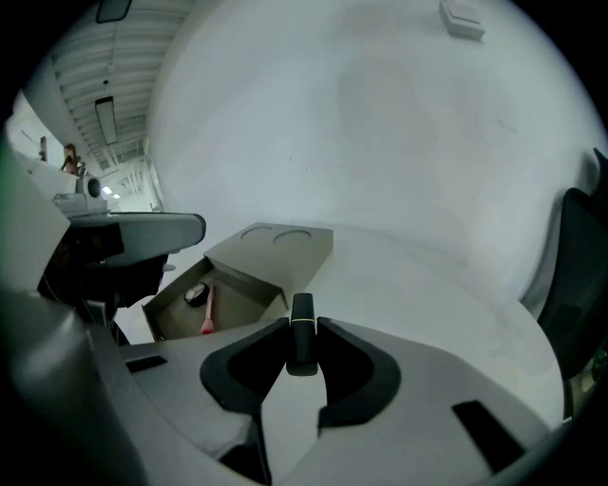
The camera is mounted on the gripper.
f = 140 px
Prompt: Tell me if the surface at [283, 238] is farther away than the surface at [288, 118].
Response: no

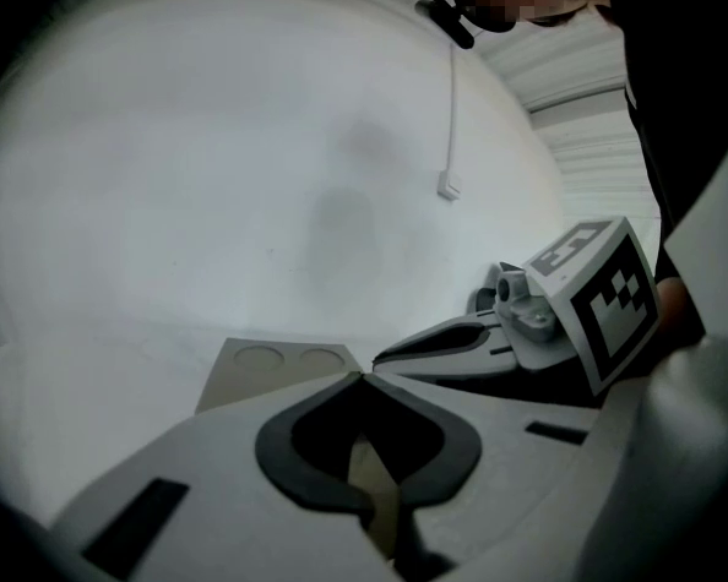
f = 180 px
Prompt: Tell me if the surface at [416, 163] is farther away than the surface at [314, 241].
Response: yes

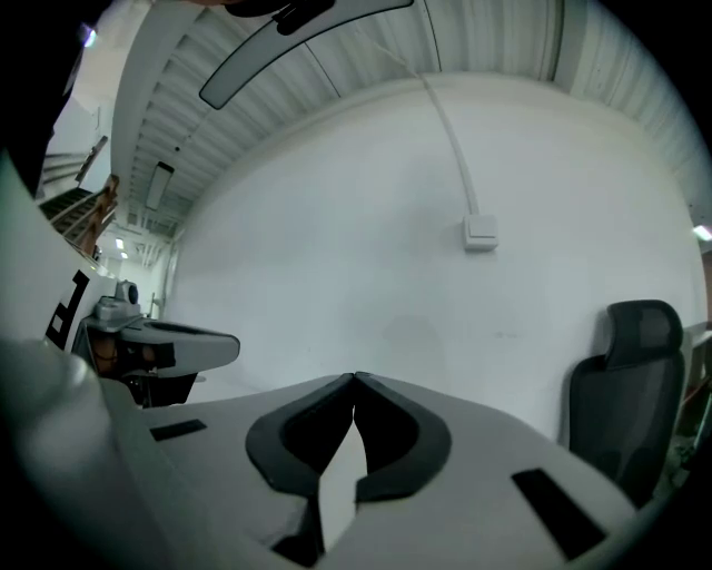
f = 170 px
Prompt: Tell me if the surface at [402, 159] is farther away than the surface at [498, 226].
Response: yes

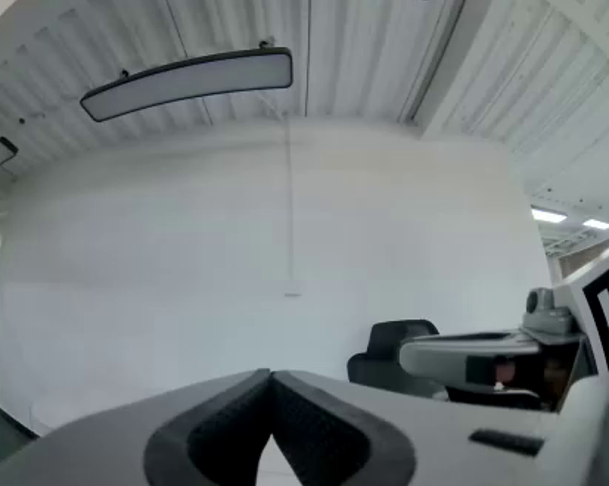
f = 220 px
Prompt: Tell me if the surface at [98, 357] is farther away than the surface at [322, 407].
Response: yes

